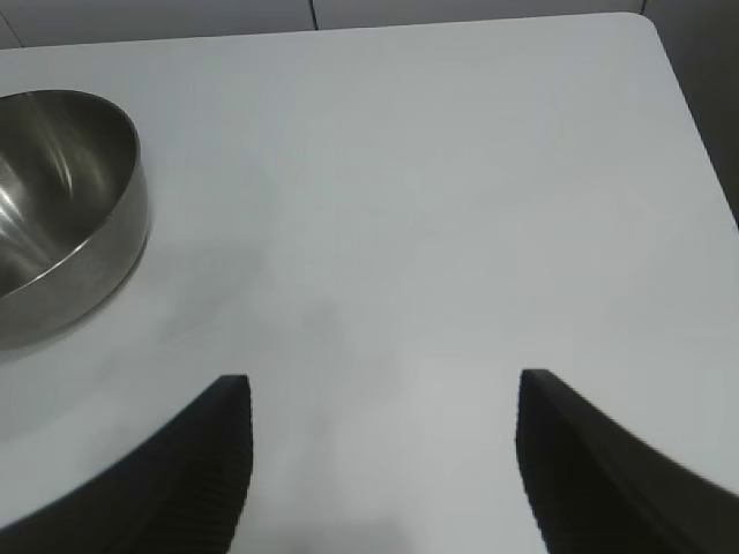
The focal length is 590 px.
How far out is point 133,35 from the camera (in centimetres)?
68.3

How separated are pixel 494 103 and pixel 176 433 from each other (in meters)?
0.48

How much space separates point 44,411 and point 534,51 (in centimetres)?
50.8

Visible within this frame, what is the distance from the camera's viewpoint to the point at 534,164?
1.533 feet

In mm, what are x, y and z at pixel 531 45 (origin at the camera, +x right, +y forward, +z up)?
(155, 583, 214)

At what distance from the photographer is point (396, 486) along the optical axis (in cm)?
30.8

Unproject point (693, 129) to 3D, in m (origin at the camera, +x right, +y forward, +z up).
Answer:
(0.260, 0.486, 0.109)

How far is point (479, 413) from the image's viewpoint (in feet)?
1.09

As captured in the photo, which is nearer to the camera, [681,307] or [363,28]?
[681,307]

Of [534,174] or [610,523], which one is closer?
[610,523]

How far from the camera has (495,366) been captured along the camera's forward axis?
0.35m

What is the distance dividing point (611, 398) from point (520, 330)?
64mm

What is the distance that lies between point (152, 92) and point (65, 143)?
0.12 metres

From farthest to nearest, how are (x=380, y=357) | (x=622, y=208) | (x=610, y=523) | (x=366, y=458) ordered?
1. (x=622, y=208)
2. (x=380, y=357)
3. (x=366, y=458)
4. (x=610, y=523)

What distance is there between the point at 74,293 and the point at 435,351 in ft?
0.73

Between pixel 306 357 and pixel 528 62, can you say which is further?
pixel 528 62

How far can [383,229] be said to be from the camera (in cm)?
43.0

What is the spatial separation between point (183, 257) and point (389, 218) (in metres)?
0.15

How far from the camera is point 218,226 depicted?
443 mm

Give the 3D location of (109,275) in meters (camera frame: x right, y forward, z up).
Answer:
(-0.169, 0.382, -0.007)

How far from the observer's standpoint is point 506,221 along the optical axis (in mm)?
428

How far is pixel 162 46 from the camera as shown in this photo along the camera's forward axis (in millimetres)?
625

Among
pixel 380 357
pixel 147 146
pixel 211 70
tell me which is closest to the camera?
pixel 380 357
